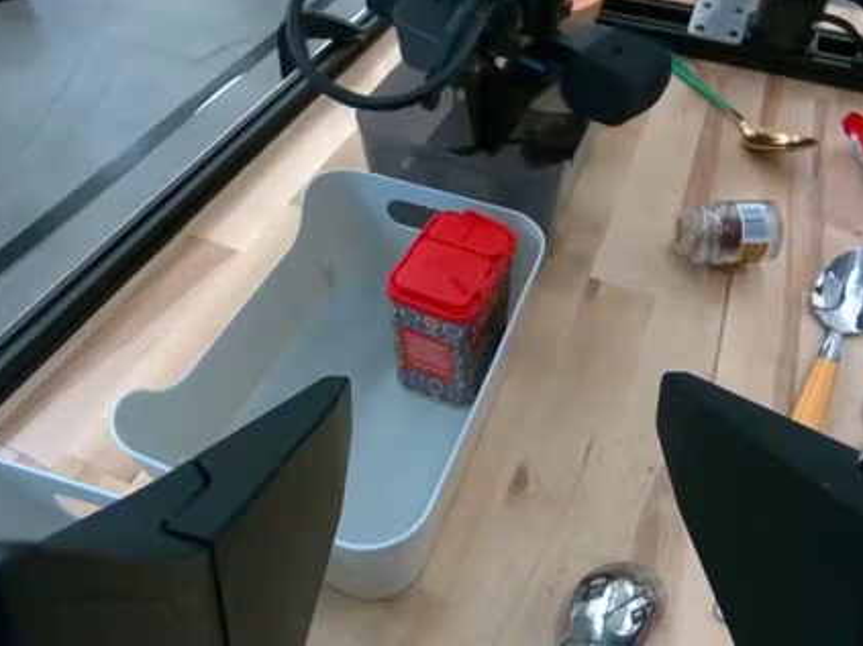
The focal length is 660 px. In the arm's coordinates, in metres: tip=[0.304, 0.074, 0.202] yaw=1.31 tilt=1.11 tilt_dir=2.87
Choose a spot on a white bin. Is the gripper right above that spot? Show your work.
White bin: at (404, 445)
Spot straight below the gripper: below the image
Gap right in the image ≈ -0.033 m
Gap up in the image ≈ 0.116 m
Image right, in the arm's axes = (cos(yaw), sin(yaw)) = (cos(1.31), sin(1.31)) = (0.258, 0.966)
Image up, in the arm's axes = (-sin(yaw), cos(yaw)) = (-0.966, 0.258)
Move = gap right × image right + gap up × image up = -0.033 × (0.258, 0.966) + 0.116 × (-0.966, 0.258) = (-0.121, -0.002) m
Goal = tip + move = (0.304, 0.074) + (-0.121, -0.002) = (0.183, 0.072) m
Distance to move = √((-0.121)² + (-0.002)²) = 0.121 m
Lined up (within 0.02 m)? 0.121 ≥ 0.02, so no
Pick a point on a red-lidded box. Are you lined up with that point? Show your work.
Red-lidded box: at (449, 304)
Spot straight below the gripper: below the image
Gap right in the image ≈ -0.010 m
Gap up in the image ≈ 0.141 m
Image right, in the arm's axes = (cos(yaw), sin(yaw)) = (cos(1.31), sin(1.31)) = (0.258, 0.966)
Image up, in the arm's axes = (-sin(yaw), cos(yaw)) = (-0.966, 0.258)
Move = gap right × image right + gap up × image up = -0.010 × (0.258, 0.966) + 0.141 × (-0.966, 0.258) = (-0.139, 0.027) m
Goal = tip + move = (0.304, 0.074) + (-0.139, 0.027) = (0.165, 0.101) m
Distance to move = √((-0.139)² + 0.027²) = 0.142 m
Lined up (within 0.02 m)? 0.142 ≥ 0.02, so no
